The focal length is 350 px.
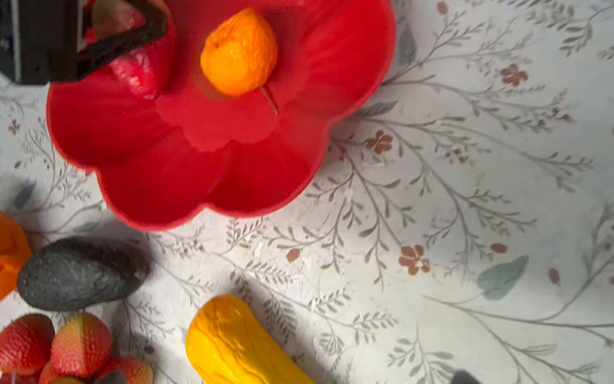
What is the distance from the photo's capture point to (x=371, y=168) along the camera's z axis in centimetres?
23.8

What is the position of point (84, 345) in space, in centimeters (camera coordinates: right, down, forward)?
(-14.7, 9.4, 22.0)

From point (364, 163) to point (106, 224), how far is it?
0.697ft

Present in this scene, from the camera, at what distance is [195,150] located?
0.266 meters

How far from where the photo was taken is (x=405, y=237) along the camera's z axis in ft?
0.748

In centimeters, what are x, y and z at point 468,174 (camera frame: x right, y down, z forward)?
(10.1, -1.0, 22.5)

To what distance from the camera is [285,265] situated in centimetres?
24.2

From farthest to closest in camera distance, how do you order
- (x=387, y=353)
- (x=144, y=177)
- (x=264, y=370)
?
1. (x=144, y=177)
2. (x=387, y=353)
3. (x=264, y=370)

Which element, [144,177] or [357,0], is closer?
[357,0]

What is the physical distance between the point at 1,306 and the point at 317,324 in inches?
11.05

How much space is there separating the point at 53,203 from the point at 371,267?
10.79 inches

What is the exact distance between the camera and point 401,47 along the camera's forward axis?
0.805ft

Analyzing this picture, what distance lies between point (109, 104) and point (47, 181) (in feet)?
0.328

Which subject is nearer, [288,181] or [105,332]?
[288,181]

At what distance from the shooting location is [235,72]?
22.1 cm

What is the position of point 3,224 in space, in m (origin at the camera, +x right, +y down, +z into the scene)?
(-0.242, 0.025, 0.263)

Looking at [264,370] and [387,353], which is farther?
[387,353]

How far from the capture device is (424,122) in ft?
0.771

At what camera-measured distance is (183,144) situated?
268mm

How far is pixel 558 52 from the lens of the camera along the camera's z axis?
0.224m

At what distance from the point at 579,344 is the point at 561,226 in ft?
0.200

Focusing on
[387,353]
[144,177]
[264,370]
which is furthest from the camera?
[144,177]

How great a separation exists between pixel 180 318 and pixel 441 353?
180 millimetres
